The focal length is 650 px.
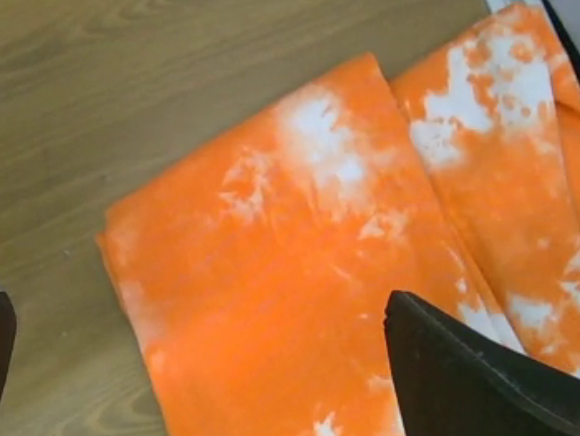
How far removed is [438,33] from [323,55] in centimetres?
6.8

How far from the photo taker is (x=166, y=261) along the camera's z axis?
0.33 metres

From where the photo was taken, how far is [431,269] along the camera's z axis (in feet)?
1.10

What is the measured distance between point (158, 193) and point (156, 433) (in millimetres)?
133

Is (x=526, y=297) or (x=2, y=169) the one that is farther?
(x=2, y=169)

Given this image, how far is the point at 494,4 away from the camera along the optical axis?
0.40 meters

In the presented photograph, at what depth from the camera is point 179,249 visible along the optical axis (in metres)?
0.33

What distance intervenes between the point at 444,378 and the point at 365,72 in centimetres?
25.2

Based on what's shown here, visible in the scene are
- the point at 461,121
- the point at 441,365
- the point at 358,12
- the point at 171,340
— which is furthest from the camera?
the point at 358,12

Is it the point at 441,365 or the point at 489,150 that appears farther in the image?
the point at 489,150

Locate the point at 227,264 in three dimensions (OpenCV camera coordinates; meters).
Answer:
(-0.032, 0.024, 0.329)

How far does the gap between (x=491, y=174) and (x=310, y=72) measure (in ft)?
0.39

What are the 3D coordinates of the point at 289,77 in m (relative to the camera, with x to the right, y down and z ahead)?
(-0.001, -0.081, 0.380)

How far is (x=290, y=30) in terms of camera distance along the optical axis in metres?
0.38

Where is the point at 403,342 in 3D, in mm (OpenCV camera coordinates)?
(23, 26, 136)

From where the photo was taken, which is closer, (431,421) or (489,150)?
(431,421)

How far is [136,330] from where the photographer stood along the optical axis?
322 millimetres

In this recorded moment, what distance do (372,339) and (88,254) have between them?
162mm

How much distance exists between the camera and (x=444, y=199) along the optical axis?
34.2 cm

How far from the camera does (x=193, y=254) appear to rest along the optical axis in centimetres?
32.7

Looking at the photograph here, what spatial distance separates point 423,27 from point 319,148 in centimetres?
11.2

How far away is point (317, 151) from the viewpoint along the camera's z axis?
1.104 feet

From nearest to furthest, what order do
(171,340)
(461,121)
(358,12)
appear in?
1. (171,340)
2. (461,121)
3. (358,12)
